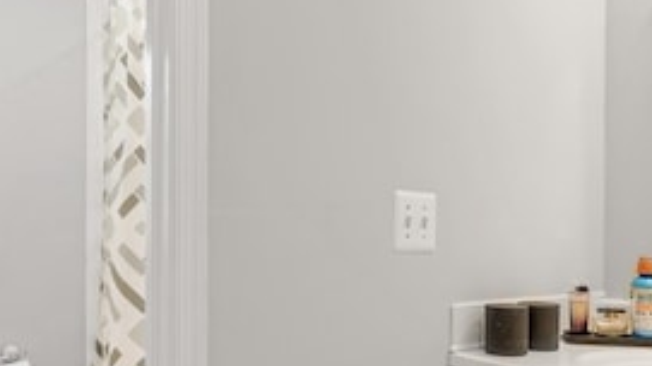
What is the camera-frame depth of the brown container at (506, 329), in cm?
138.1
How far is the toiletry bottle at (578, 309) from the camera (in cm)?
159.6
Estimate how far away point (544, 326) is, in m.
1.482
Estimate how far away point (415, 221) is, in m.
1.380
